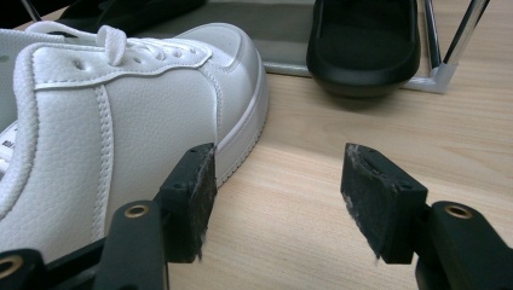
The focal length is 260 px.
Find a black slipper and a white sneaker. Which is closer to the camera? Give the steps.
Black slipper: at (364, 44), depth ≈ 23.0 cm
White sneaker: at (124, 99), depth ≈ 10.9 cm
Comparison: 10.9 < 23.0
Answer: white sneaker
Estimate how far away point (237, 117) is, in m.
0.17
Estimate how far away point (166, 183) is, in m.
0.07
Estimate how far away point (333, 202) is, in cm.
16.1
